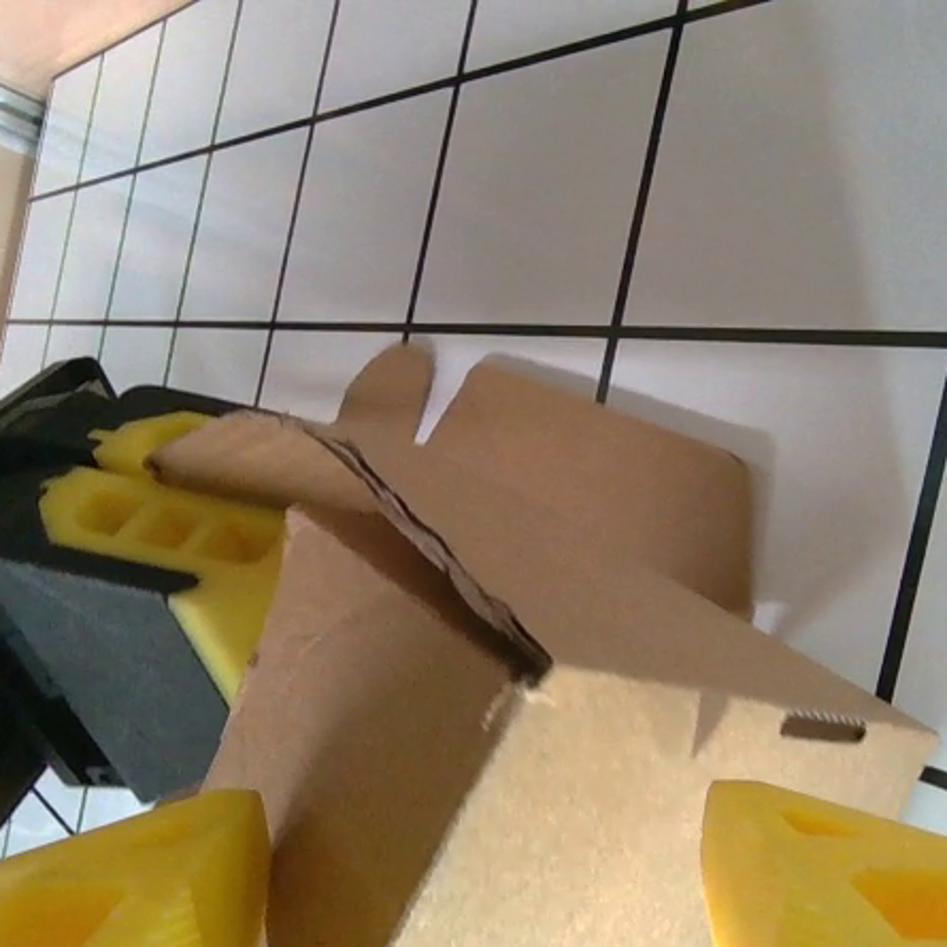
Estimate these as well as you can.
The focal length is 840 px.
how do i move the hand so it points straight at the cardboard at (492, 711), left/right and up/down
In cm, please. Number only. Count right and up as positive.
[0.0, 2.2]
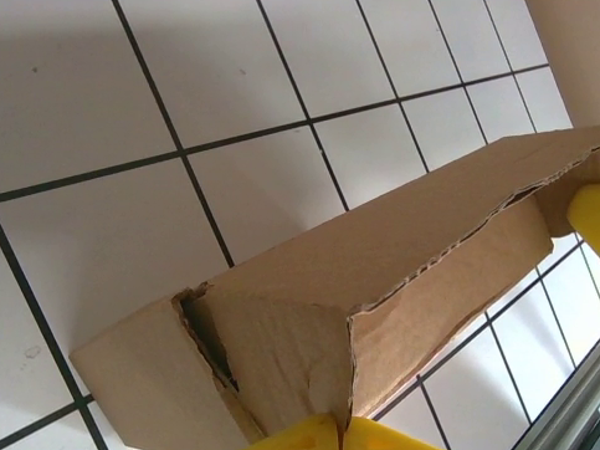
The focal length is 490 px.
how do i move the hand so it points straight at the box at (324, 322), left/right and up/down
In cm, please. Number only. Count right and up as positive.
[-0.2, 2.7]
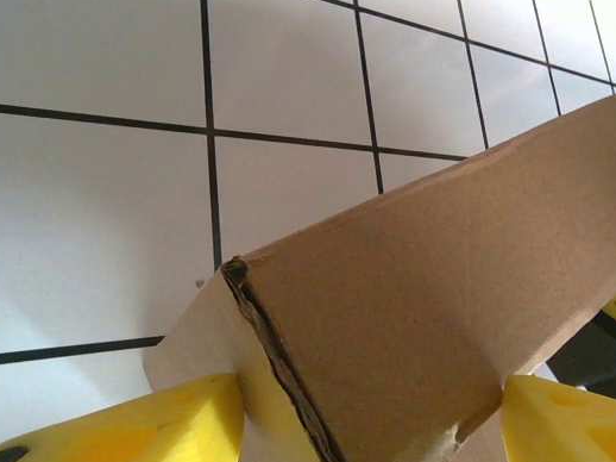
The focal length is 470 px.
how do i move the hand so it points straight at the cardboard at (391, 317), left/right and up/down
In cm, please. Number only. Use signs: + is right and up.
[0.3, 2.1]
